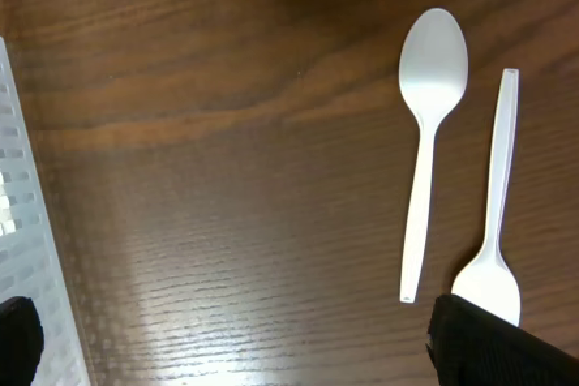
Q1. What's the hand-relative offset to the loose spoon at (429, 88)?
A1. 11.3 centimetres right, 1.8 centimetres up and 16.5 centimetres forward in the hand's frame.

